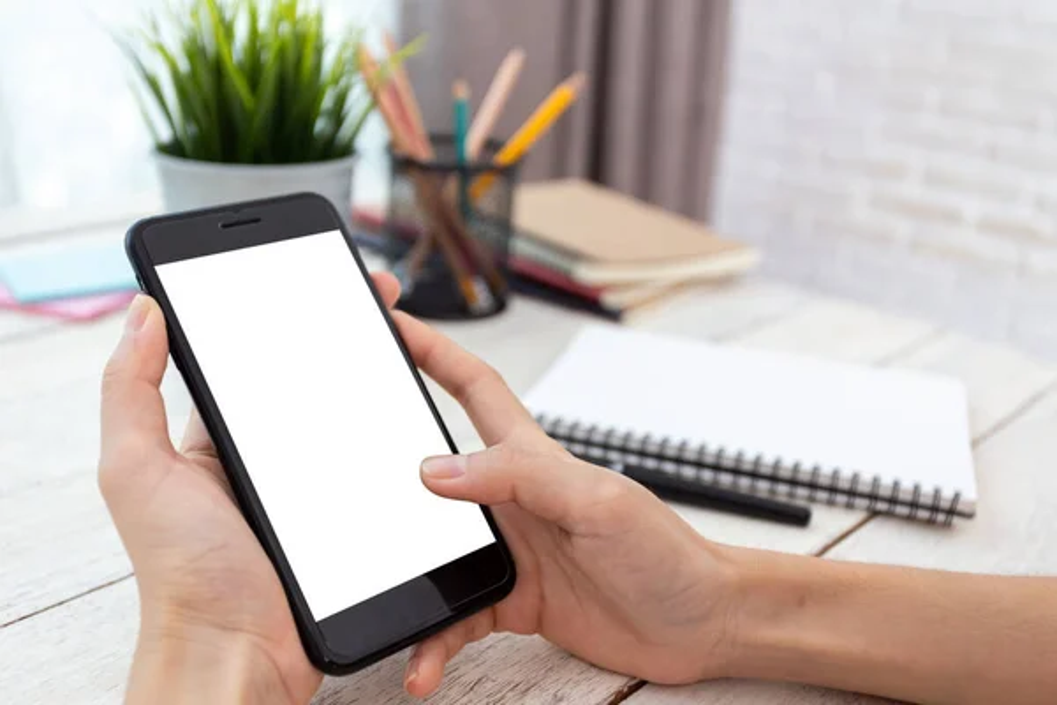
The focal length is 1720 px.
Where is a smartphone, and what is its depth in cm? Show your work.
Pixel: (319, 423)
Edges: (210, 208), (425, 635)
Span in pixels = sqrt((425 - 210)**2 + (635 - 208)**2) = 478 px
Physical span ~ 17.0 cm
Depth = focal length * physical span / span in pixels = 1720 * 17.0 / 478 = 61.2 cm
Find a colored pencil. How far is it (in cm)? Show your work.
Pixel: (421, 184)
Edges: (362, 46), (474, 307)
Span in pixels = sqrt((474 - 362)**2 + (307 - 46)**2) = 284 px
Physical span ~ 14.9 cm
Depth = focal length * physical span / span in pixels = 1720 * 14.9 / 284 = 90.2 cm
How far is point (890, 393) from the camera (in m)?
0.802
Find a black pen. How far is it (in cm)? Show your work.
Pixel: (710, 494)
Edges: (582, 457), (809, 520)
Span in pixels = sqrt((809 - 582)**2 + (520 - 457)**2) = 236 px
Physical span ~ 9.7 cm
Depth = focal length * physical span / span in pixels = 1720 * 9.7 / 236 = 70.7 cm
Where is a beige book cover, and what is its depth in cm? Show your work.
Pixel: (622, 235)
Edges: (515, 207), (751, 267)
Span in pixels = sqrt((751 - 515)**2 + (267 - 207)**2) = 244 px
Physical span ~ 14.3 cm
Depth = focal length * physical span / span in pixels = 1720 * 14.3 / 244 = 100.8 cm
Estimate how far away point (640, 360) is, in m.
0.822
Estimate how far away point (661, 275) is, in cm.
97.3
